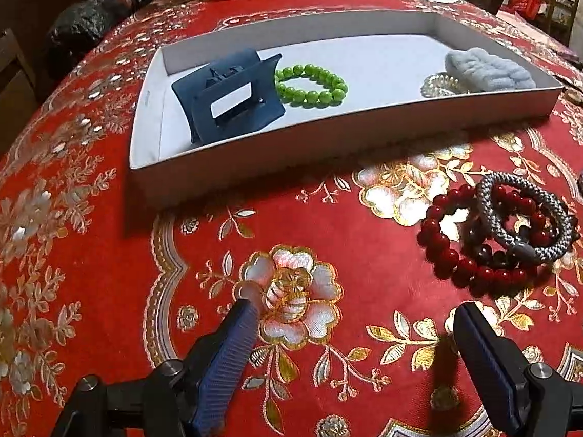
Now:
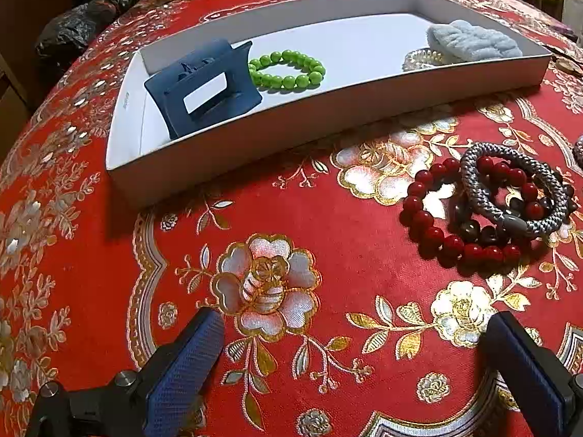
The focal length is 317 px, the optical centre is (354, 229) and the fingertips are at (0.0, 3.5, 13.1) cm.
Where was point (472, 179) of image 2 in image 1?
[488, 206]
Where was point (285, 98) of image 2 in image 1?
[310, 113]
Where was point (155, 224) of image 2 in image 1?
[175, 227]
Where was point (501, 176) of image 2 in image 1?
[512, 204]
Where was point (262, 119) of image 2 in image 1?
[288, 133]
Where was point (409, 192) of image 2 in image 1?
[427, 215]
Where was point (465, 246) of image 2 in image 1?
[477, 268]
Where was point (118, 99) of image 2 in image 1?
[139, 97]
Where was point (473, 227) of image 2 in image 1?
[485, 251]
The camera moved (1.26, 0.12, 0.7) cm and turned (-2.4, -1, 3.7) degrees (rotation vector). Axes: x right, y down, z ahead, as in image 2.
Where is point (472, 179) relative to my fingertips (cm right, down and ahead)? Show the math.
In image 1: (488, 206)
Lens distortion: too large to triangulate
Depth ~ 13.4 cm
Right of the camera ~ 5.3 cm
Down from the camera ~ -2.2 cm
From the fingertips = (right, down, depth) - fingertips = (5.3, -2.2, 13.4) - (0.0, 3.5, 13.1) = (5.3, -5.7, 0.3) cm
Would the fingertips close on that exact spot? no
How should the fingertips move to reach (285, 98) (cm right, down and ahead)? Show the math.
In image 1: (310, 113)
Lens distortion: too large to triangulate
Depth ~ 19.9 cm
Right of the camera ~ -4.6 cm
Down from the camera ~ -8.9 cm
From the fingertips = (right, down, depth) - fingertips = (-4.6, -8.9, 19.9) - (0.0, 3.5, 13.1) = (-4.6, -12.4, 6.8) cm
Would the fingertips close on that exact spot? no
